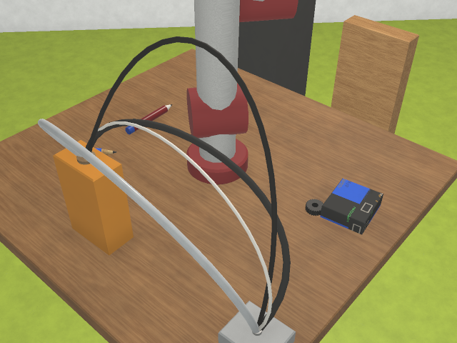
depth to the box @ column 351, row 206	85.3 cm
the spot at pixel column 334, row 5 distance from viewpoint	368.1 cm
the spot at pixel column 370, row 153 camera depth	100.9 cm
